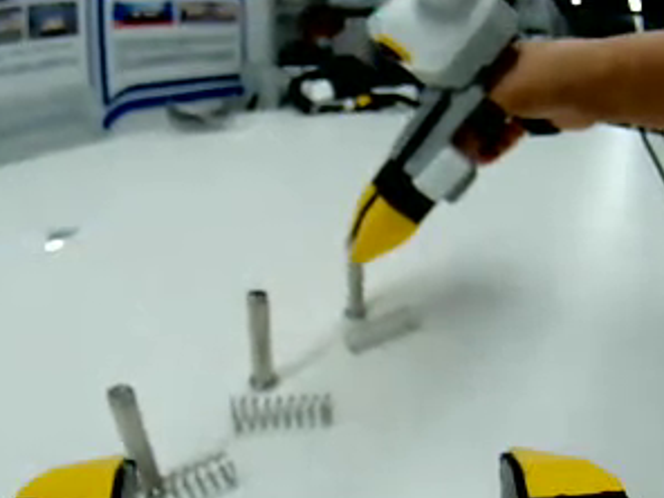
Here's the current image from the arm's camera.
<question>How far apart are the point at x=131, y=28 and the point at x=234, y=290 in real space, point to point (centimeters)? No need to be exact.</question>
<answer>roughly 222 centimeters</answer>
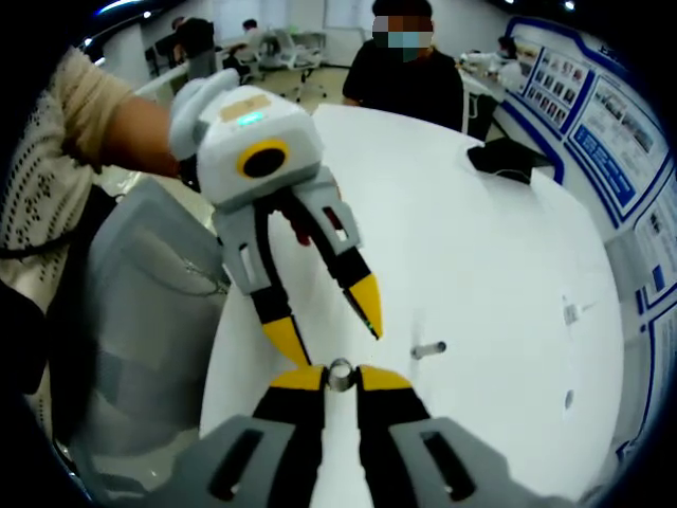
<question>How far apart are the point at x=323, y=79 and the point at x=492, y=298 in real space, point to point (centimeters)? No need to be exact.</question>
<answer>roughly 369 centimeters</answer>
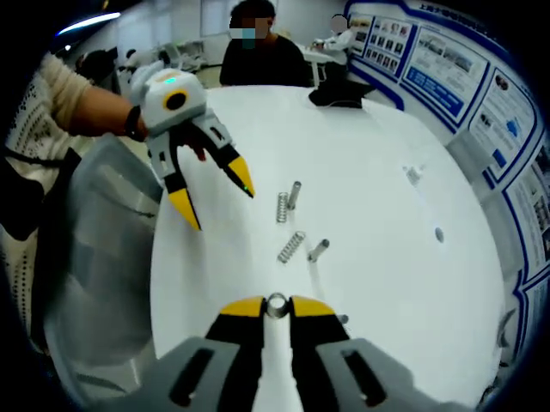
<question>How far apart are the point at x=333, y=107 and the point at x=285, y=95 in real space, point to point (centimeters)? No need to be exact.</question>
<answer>roughly 17 centimeters</answer>
